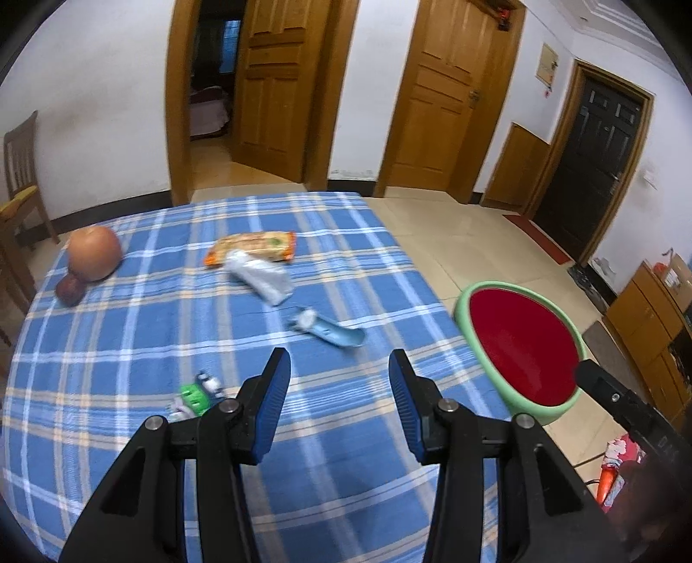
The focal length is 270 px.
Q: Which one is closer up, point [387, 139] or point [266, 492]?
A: Point [266, 492].
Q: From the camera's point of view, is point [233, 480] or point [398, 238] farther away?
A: Point [398, 238].
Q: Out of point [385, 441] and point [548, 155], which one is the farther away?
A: Point [548, 155].
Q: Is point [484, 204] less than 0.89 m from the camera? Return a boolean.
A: False
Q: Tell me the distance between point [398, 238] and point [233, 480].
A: 1.49 m.
